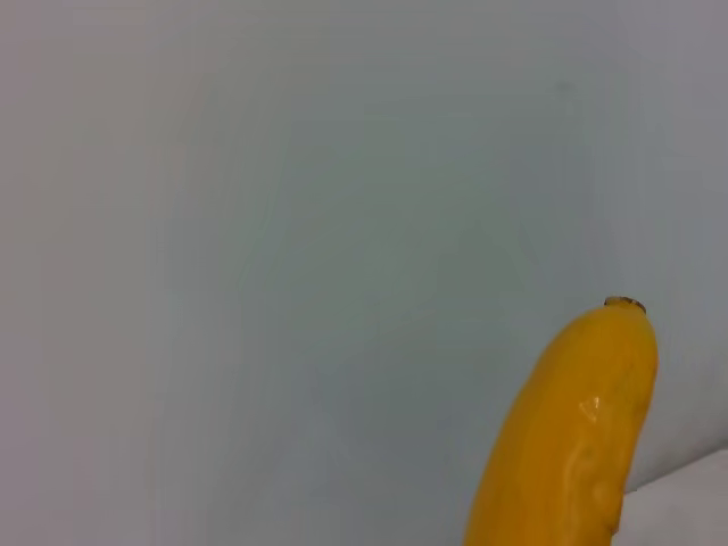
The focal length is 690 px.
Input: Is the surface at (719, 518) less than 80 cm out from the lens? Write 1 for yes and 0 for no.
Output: 1
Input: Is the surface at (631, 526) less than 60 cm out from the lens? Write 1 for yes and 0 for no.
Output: 1
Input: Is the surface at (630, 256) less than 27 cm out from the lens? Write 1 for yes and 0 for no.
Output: 0
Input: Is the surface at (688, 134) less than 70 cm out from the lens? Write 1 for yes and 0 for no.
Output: 1
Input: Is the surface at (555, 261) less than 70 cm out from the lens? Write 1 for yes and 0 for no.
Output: 1
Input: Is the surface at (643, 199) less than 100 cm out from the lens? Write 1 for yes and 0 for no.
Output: 1
